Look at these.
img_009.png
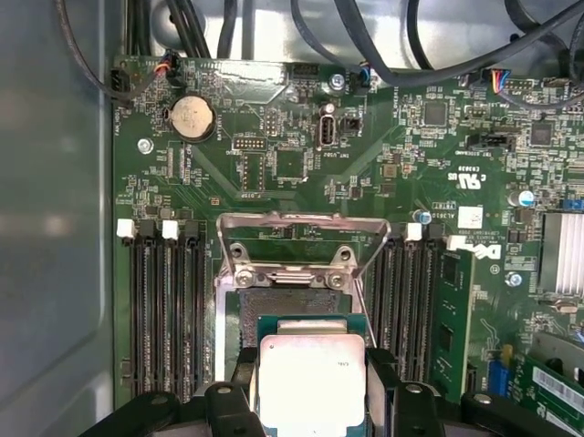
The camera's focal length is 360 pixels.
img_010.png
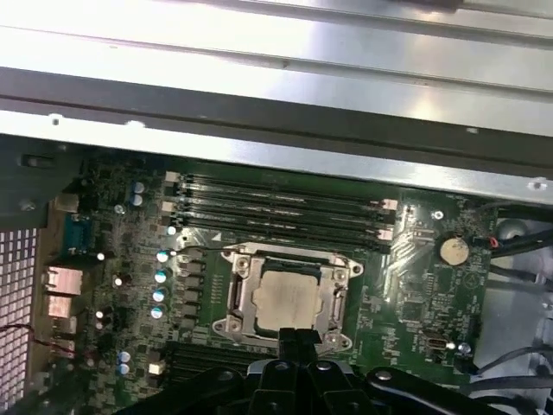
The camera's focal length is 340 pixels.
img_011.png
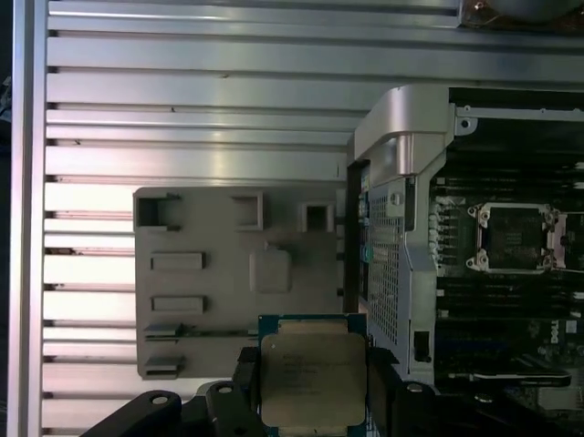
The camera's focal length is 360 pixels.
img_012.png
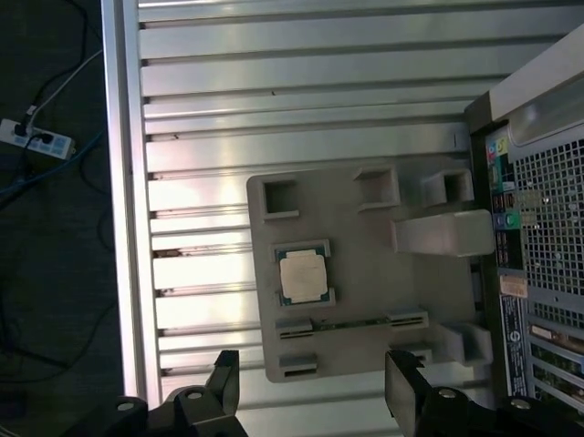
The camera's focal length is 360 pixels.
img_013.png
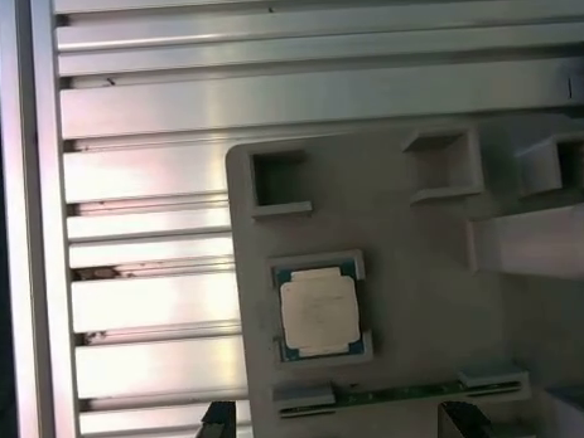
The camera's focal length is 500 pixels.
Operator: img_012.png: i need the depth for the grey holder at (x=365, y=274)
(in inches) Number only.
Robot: 14
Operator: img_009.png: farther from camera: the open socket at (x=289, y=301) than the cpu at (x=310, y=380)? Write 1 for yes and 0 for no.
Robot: 1
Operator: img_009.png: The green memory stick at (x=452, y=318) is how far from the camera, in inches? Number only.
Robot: 7
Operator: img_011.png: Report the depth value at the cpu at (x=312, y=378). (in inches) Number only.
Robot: 6
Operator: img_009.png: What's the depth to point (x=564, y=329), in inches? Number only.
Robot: 8
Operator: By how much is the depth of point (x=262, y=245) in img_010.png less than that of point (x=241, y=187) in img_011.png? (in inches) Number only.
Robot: 6
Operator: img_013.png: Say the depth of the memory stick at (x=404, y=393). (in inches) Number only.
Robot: 11
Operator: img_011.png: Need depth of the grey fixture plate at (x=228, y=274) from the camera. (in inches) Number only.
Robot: 15
